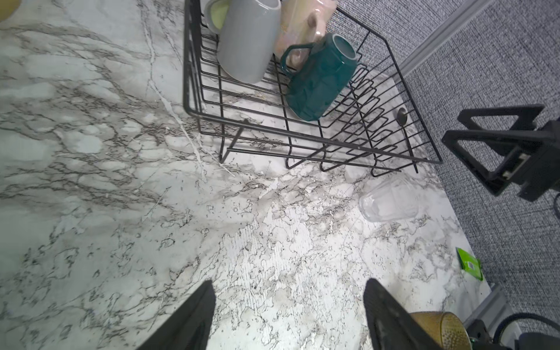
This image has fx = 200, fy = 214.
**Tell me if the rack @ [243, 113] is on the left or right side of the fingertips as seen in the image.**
left

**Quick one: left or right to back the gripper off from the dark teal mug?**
left

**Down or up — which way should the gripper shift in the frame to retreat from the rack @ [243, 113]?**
down

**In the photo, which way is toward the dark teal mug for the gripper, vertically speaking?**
up

